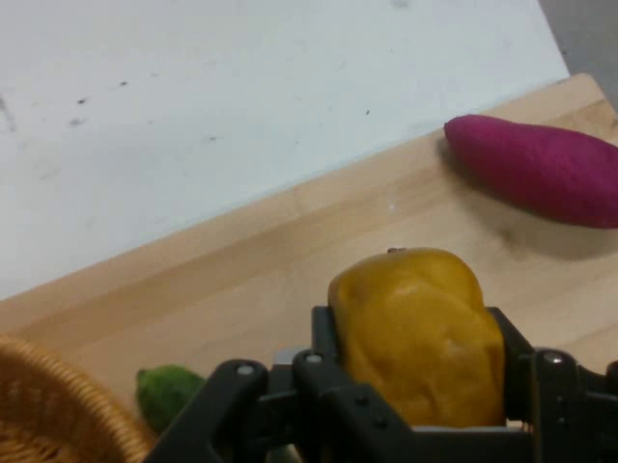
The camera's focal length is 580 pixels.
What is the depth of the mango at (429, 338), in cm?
15.1
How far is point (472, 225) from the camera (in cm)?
33.7
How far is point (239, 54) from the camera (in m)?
0.390
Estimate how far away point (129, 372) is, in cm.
32.3
